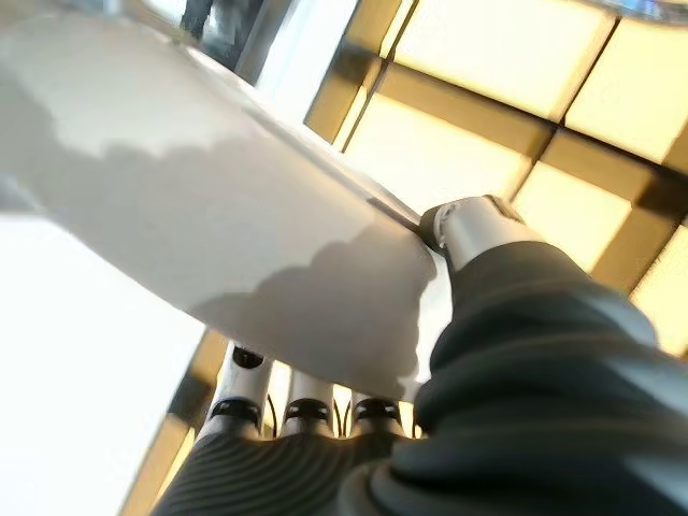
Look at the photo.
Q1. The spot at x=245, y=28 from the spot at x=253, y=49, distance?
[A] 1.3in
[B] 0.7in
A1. [B]

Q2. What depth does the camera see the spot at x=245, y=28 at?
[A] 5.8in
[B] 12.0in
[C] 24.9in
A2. [B]

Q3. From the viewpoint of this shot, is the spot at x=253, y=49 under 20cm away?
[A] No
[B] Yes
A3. [A]

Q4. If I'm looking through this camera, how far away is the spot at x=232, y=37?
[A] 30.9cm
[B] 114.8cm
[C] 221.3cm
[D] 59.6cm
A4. [A]

